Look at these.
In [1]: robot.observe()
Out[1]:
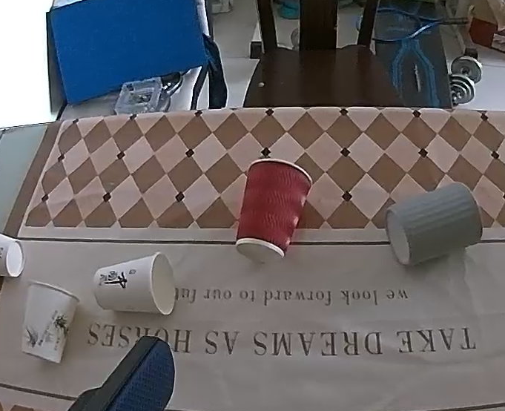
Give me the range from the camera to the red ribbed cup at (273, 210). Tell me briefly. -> 56.3 cm, roughly.
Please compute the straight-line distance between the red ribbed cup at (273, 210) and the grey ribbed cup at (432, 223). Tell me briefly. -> That's roughly 19.4 cm.
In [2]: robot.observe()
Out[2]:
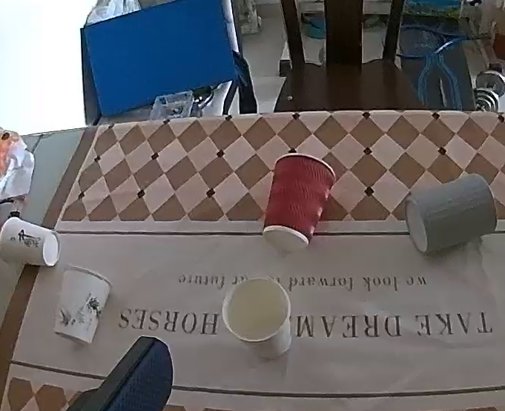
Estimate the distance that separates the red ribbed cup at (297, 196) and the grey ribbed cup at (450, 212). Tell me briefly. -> About 19.9 cm apart.
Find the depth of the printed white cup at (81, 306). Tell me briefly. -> It's about 56.9 cm away.
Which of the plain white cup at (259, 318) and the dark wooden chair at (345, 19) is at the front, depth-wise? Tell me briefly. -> That would be the plain white cup.
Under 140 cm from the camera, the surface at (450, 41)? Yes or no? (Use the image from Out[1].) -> No.
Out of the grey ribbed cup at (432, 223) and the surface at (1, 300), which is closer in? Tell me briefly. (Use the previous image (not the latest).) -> The grey ribbed cup at (432, 223) is closer.
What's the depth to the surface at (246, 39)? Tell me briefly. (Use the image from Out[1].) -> About 215.1 cm from the camera.
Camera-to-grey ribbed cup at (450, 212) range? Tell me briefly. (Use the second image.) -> It's 53.1 cm away.
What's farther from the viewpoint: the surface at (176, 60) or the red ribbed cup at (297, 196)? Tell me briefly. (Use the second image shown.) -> The surface at (176, 60), by depth.
